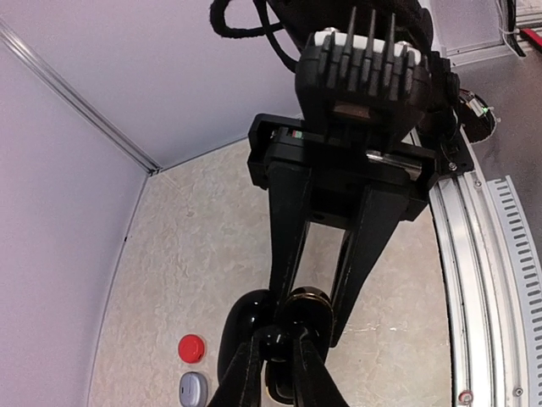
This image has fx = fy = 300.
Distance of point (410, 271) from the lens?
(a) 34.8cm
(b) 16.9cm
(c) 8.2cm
a
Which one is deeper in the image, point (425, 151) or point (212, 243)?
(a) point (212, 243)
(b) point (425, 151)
a
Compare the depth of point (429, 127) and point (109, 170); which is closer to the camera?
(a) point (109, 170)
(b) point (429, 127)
b
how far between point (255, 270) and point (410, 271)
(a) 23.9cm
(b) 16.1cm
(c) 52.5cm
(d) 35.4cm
a
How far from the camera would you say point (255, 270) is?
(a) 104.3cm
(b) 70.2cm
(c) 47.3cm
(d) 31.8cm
c
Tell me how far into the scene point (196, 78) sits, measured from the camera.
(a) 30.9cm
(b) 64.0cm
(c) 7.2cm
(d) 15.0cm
b
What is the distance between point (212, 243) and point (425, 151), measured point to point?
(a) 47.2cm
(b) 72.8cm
a
